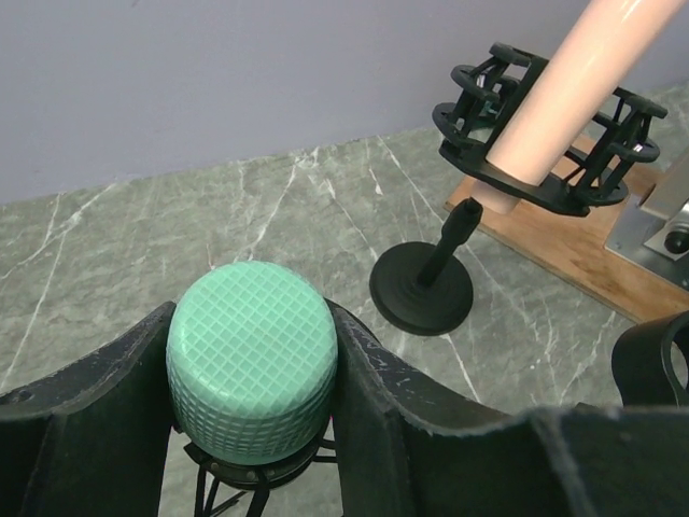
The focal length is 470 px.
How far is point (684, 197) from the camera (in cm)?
46.4
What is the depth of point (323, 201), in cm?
56.8
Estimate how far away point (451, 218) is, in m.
0.394
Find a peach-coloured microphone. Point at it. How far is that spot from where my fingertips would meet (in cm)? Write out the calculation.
Where the fingertips would meet: at (257, 316), depth: about 14.9 cm
Peach-coloured microphone: at (618, 26), depth: about 20.3 cm
Ahead = object depth - fingertip depth = 20.3 - 14.9 = 5.4 cm
Right of the fingertips: about 15.7 cm
Down from the fingertips: about -12.1 cm
Distance = sqrt(ahead^2 + right^2 + down^2) = sqrt(5.4^2 + 15.7^2 + (-12.1)^2) = 20.5 cm
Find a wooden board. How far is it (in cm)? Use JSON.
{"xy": [558, 239], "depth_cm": 53.2}
